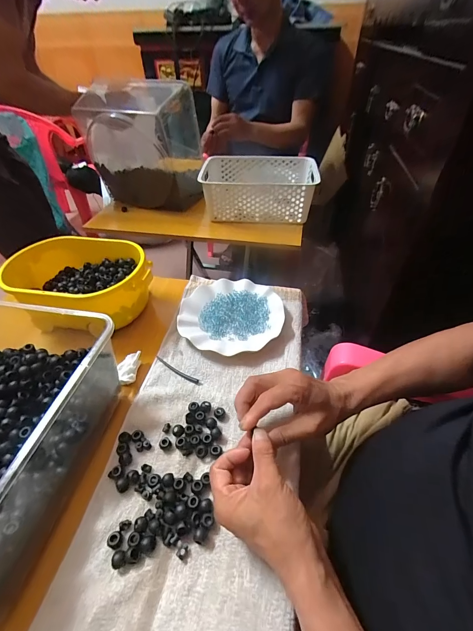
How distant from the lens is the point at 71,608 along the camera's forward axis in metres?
0.281

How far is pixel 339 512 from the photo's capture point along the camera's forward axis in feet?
1.201

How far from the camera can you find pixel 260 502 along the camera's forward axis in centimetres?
27.0

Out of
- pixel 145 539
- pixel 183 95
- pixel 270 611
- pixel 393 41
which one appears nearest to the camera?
pixel 270 611

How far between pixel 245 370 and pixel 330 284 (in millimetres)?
781

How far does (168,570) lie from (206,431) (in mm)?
144

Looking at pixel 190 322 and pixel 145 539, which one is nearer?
pixel 145 539

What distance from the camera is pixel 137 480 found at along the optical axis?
35.3 centimetres

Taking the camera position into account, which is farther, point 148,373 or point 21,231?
point 21,231

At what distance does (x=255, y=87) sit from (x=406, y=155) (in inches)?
27.21

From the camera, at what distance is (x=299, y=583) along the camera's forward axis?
23.5 cm

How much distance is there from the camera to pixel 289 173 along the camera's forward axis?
0.908 meters

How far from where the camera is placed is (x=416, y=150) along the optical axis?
0.810m

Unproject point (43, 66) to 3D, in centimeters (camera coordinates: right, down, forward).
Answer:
(-130.3, -168.5, 204.1)

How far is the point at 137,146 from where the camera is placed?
116.2 cm

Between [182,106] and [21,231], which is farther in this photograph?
[21,231]

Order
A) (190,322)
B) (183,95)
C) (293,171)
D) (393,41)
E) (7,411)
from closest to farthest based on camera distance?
(7,411) < (190,322) < (183,95) < (293,171) < (393,41)

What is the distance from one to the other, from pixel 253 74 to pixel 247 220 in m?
0.674

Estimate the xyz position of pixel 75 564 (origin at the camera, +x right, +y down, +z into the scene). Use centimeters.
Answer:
(-16.5, 25.6, 30.6)

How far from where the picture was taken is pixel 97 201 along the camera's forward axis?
6.100 ft

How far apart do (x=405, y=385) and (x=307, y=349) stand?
2.040ft

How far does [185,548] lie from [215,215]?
723 millimetres

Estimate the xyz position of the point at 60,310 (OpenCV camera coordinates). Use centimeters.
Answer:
(-21.7, -0.7, 36.9)
